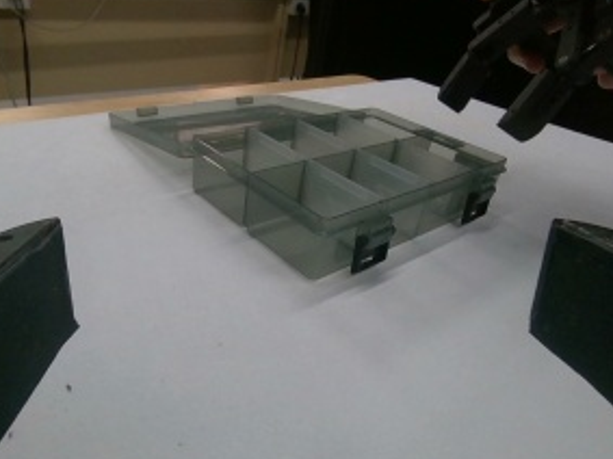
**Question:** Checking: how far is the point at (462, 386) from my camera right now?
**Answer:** Depth: 22.3 cm.

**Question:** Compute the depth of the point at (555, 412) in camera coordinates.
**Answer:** 22.1 cm from the camera.

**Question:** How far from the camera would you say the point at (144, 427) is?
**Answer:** The camera is 17.2 cm from the point at (144, 427).

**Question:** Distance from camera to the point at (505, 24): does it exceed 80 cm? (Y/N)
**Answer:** N

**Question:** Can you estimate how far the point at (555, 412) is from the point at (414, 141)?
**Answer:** Roughly 22.4 cm.

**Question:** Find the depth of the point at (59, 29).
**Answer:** That's 140.7 cm.

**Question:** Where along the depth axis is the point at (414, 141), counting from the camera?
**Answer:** 38.5 cm from the camera.

